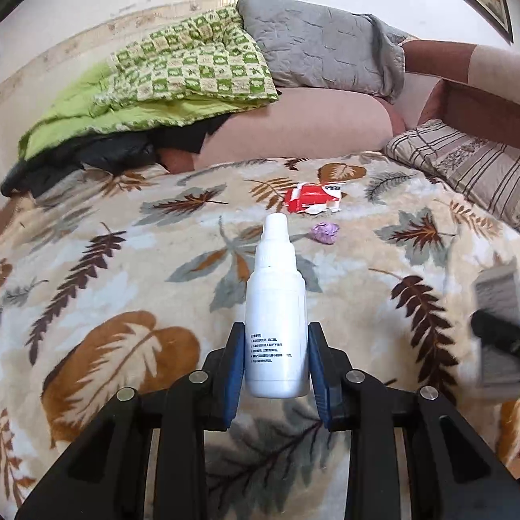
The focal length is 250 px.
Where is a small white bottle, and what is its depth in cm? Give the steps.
Pixel: (275, 295)
Edges: (245, 307), (305, 304)
Span in the image = sqrt((305 - 245)^2 + (307 - 304)^2) = 60 px
True span ≈ 2.7 cm
Depth = focal length * true span / span in the image = 250 * 2.7 / 60 = 11.2 cm
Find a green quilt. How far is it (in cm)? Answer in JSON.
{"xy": [199, 67], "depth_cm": 42.3}
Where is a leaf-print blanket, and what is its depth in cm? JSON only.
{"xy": [111, 282], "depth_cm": 22.2}
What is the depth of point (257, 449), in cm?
11.6
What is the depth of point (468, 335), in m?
0.174
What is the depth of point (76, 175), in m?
0.379
